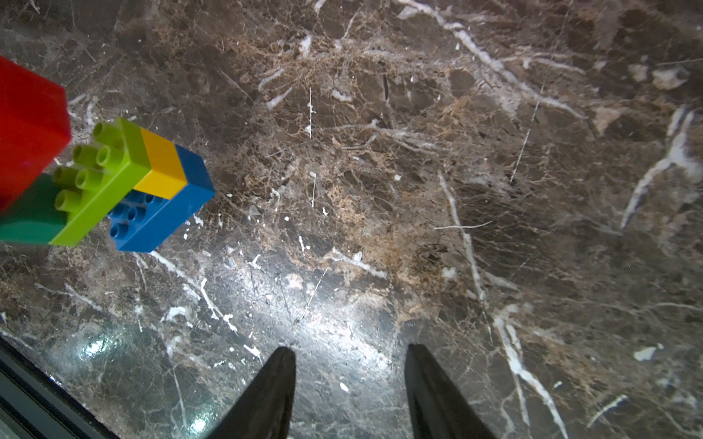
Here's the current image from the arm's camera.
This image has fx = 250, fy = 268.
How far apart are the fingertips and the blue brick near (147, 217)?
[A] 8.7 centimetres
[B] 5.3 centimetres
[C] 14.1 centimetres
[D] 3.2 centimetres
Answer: [C] 14.1 centimetres
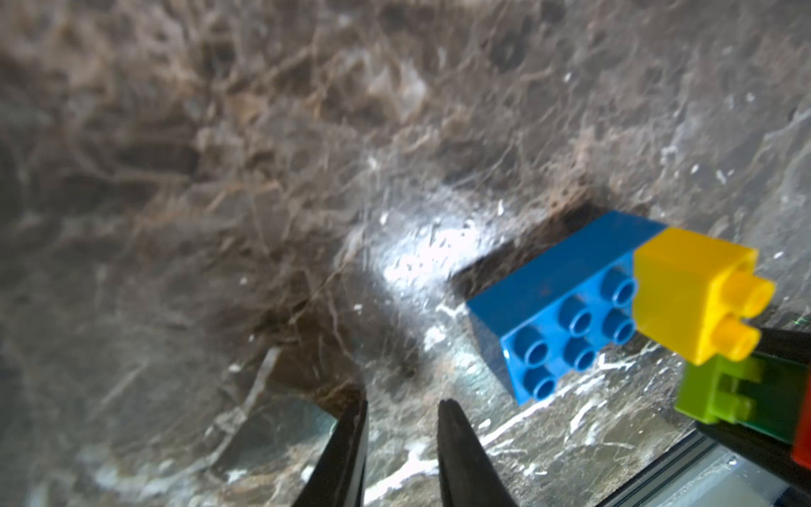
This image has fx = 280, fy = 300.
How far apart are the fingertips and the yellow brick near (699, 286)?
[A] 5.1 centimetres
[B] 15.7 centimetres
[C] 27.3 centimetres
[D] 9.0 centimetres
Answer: [D] 9.0 centimetres
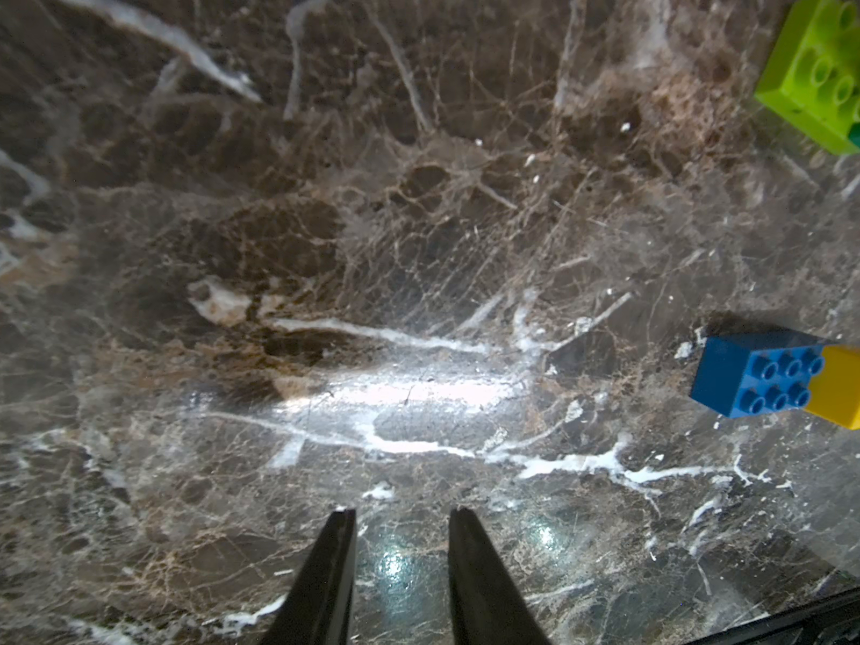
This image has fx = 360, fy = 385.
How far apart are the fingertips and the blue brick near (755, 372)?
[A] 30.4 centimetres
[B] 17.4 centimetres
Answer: [B] 17.4 centimetres
